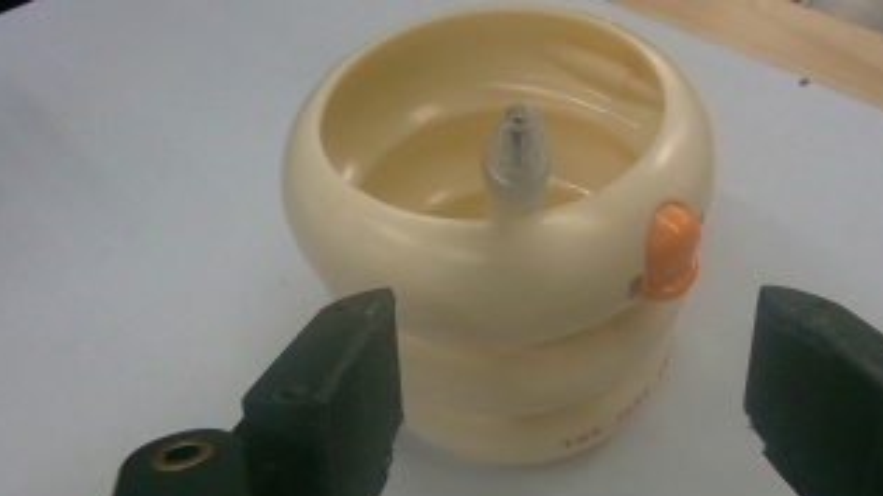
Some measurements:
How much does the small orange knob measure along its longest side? About 20 millimetres.
